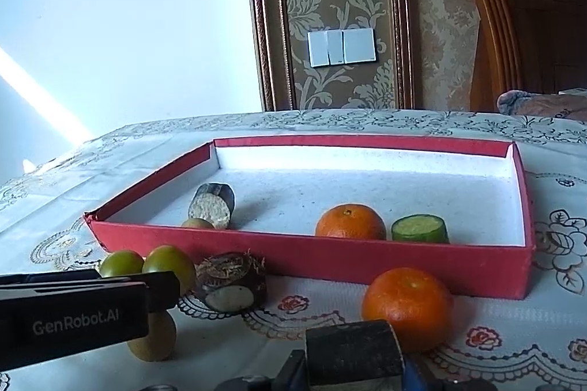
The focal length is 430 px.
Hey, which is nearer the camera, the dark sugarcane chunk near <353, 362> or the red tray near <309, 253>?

dark sugarcane chunk

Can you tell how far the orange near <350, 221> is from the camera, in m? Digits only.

0.248

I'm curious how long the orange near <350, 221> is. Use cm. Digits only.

3.9

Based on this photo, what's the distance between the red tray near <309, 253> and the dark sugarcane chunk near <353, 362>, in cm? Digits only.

11.7

